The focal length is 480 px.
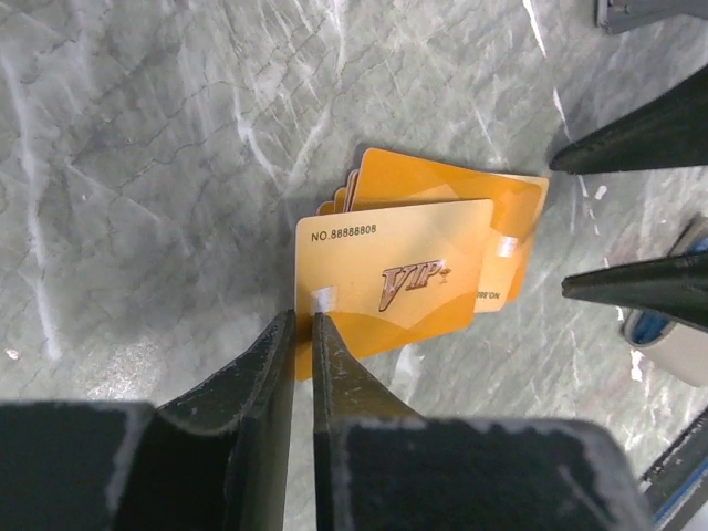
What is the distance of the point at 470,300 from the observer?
7.59 inches

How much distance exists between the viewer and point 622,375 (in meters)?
0.298

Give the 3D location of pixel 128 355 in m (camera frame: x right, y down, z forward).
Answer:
(-0.070, 0.028, 0.143)

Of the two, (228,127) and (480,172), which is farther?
(480,172)

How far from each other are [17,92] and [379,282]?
115 millimetres

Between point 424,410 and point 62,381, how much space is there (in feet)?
0.489

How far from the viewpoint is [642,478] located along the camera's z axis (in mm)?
370

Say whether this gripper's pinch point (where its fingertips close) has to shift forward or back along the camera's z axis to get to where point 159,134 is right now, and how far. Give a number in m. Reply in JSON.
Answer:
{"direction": "back", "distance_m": 0.021}

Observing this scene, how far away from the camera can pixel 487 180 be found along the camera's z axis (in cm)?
18.0

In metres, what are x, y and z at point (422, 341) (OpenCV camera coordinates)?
(0.028, 0.032, 0.204)

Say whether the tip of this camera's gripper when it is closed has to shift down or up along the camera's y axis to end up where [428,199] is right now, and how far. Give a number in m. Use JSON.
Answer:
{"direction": "up", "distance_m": 0.041}

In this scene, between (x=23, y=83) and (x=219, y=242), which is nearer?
(x=23, y=83)

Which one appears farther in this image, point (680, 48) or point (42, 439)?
point (680, 48)

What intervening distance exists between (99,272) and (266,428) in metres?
0.092

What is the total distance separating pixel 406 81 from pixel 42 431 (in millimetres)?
152

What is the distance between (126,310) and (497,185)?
5.38 inches

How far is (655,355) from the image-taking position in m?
0.288

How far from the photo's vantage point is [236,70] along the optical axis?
0.131m

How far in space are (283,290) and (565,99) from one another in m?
0.137

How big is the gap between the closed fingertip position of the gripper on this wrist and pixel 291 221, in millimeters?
34

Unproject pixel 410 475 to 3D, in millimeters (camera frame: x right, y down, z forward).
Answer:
(4, 14, 31)

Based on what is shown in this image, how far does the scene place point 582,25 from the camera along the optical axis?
0.188 meters

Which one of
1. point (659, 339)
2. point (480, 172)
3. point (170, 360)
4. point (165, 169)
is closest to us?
point (165, 169)

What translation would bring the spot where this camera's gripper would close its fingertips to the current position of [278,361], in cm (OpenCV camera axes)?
(-0.1, 0.2, -4.7)

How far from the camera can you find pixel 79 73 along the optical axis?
11.3 centimetres

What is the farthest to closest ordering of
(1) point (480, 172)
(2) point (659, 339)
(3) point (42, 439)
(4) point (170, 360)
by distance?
(2) point (659, 339), (1) point (480, 172), (4) point (170, 360), (3) point (42, 439)

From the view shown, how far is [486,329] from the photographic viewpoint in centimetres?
22.1
